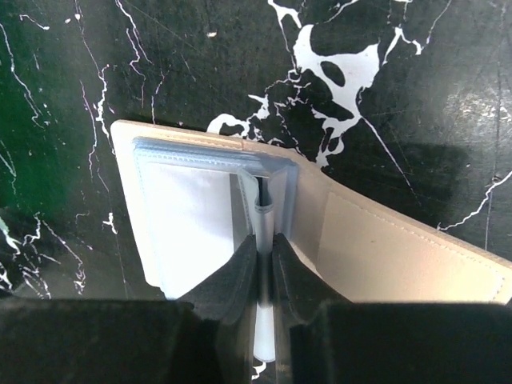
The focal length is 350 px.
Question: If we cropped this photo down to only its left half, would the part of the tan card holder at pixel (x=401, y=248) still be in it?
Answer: no

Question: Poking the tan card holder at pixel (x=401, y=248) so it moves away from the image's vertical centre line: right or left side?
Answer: left

